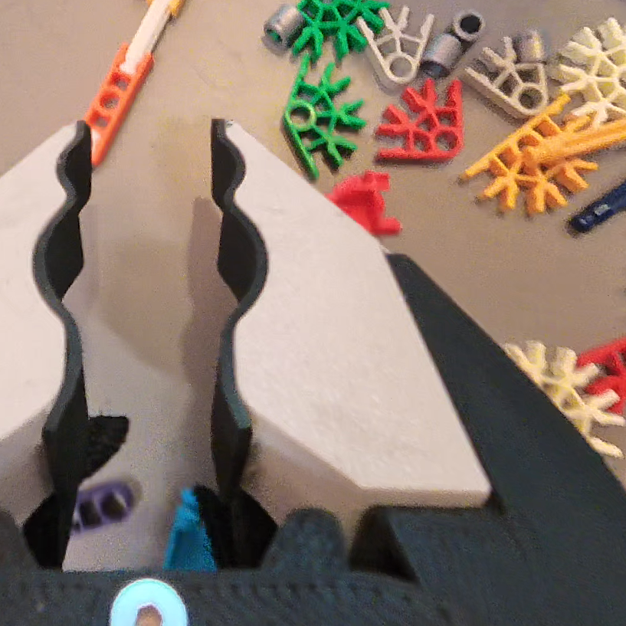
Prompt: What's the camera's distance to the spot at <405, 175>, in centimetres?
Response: approx. 19.1 centimetres

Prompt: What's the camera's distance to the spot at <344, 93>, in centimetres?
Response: approx. 18.8 centimetres

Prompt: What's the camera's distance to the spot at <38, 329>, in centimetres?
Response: approx. 7.6 centimetres

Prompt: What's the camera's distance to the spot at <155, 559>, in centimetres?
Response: approx. 17.9 centimetres

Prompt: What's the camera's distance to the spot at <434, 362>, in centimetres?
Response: approx. 8.5 centimetres

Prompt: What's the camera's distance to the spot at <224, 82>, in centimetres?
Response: approx. 18.1 centimetres

